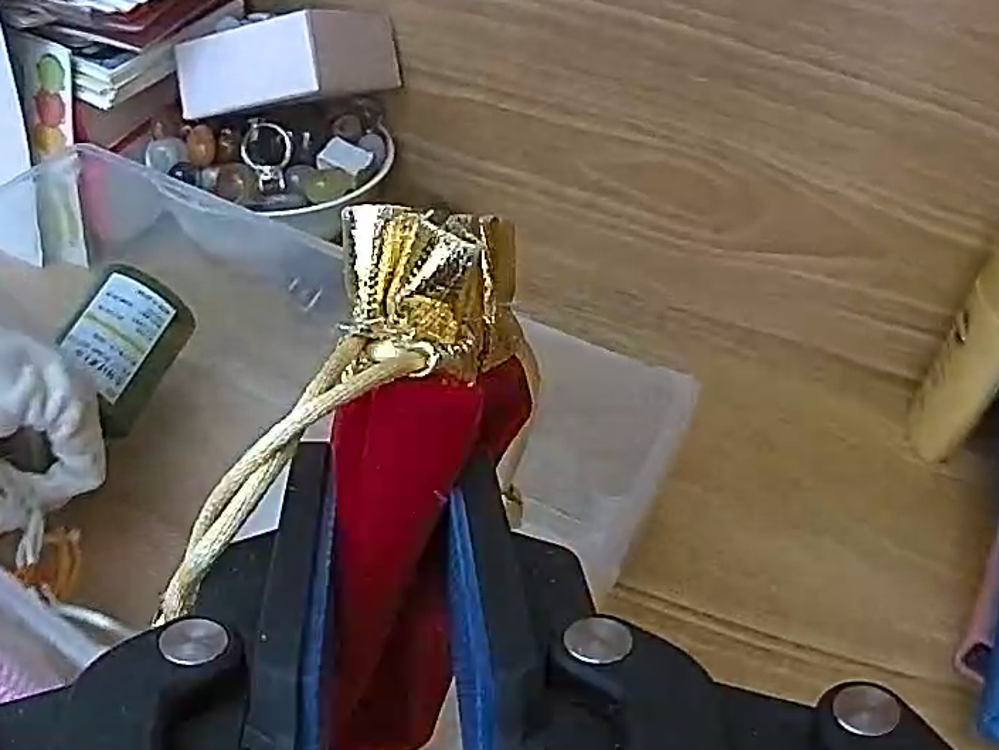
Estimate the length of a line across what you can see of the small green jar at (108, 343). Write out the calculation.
Physical size ≈ 3.9 cm
Edge pixels: (70, 319), (161, 377)
Size in pixels = √((161 − 70)² + (377 − 319)²) = 108 px
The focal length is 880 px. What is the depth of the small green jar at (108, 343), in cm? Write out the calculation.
Depth = focal length × physical size ÷ size in pixels = 880 × 3.9 ÷ 108 = 31.8 cm
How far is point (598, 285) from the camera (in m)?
0.409
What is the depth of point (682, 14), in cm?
33.1
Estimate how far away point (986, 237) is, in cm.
30.7
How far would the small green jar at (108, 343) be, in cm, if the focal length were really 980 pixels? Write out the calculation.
Depth = focal length × physical size ÷ size in pixels = 980 × 3.9 ÷ 108 = 35.4 cm
